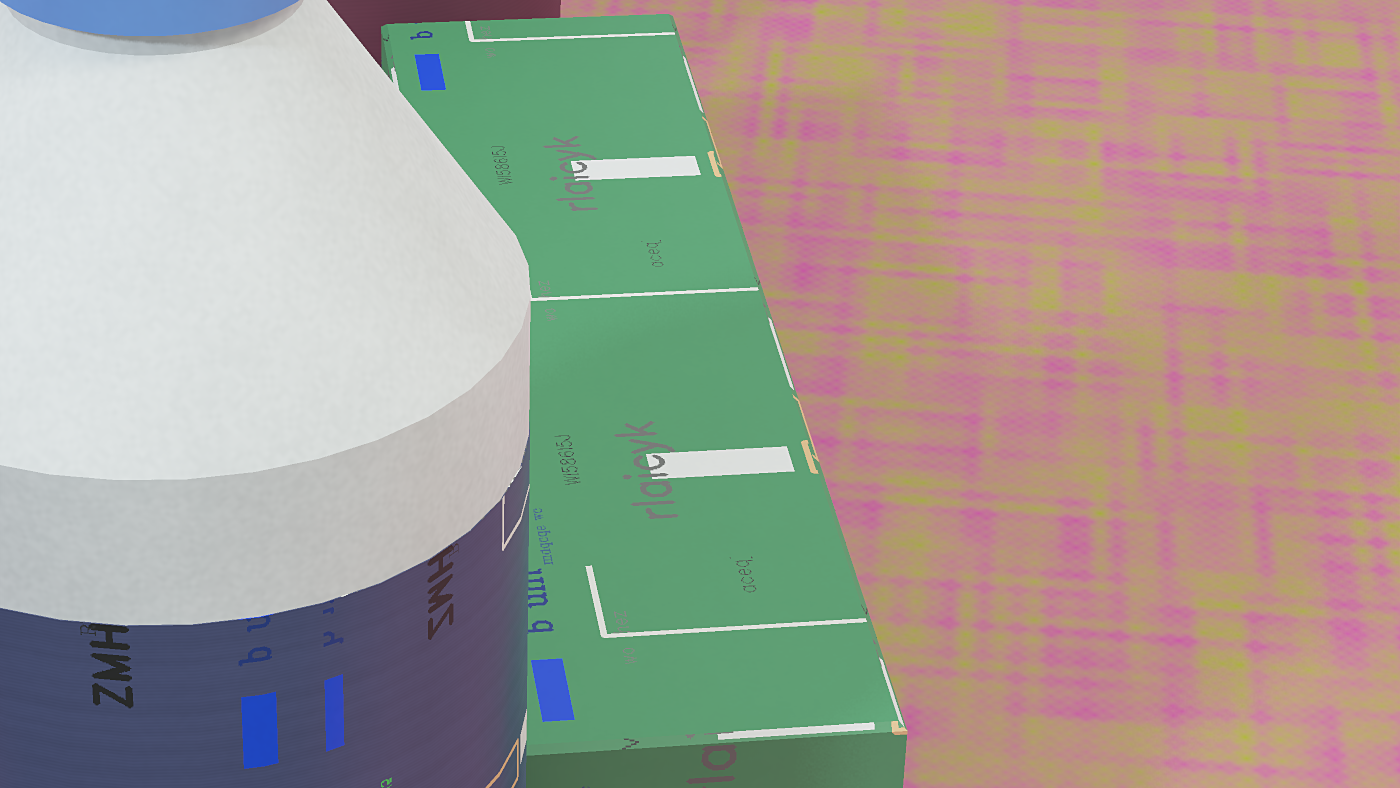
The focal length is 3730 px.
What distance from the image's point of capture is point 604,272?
0.47m

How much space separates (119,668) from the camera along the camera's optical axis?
12.59 inches

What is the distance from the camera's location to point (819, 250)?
55.6 centimetres

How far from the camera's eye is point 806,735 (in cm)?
39.4

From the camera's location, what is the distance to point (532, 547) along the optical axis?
421mm

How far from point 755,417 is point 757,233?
118mm

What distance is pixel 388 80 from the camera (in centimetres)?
33.3

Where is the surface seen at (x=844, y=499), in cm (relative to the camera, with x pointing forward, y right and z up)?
(49.9, 1.9, -1.4)

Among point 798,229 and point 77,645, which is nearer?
point 77,645

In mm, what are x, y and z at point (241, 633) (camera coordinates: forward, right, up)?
(319, -39, -21)

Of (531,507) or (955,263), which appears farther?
(955,263)

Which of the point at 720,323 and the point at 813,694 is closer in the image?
the point at 813,694

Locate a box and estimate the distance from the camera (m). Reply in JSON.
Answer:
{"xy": [655, 429], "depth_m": 0.443}

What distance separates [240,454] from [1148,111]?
312mm

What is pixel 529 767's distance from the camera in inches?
15.36

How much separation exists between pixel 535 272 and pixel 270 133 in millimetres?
160

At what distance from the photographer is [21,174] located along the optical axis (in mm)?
312
